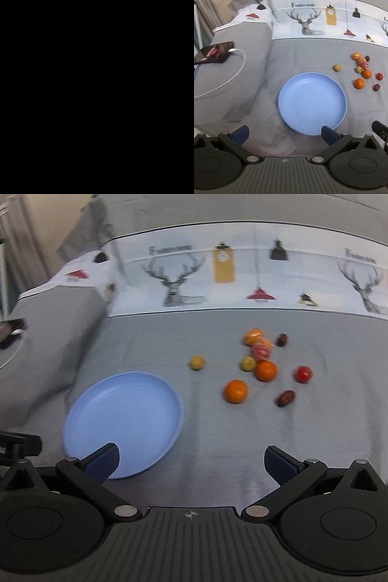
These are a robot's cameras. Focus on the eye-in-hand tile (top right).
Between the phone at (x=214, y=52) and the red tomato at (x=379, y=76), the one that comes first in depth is the phone.
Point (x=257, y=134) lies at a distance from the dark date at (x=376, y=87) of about 41.3 cm.
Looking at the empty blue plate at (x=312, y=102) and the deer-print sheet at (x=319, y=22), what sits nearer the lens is the empty blue plate.
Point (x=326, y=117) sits 29.8 cm from the camera.
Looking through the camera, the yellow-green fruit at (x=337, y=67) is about 37.1 cm away.
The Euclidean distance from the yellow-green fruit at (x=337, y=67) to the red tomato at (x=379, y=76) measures 19.2 cm.
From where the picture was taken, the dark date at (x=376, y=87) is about 31.3 cm away.
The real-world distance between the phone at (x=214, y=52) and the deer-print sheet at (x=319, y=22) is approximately 54.6 cm.
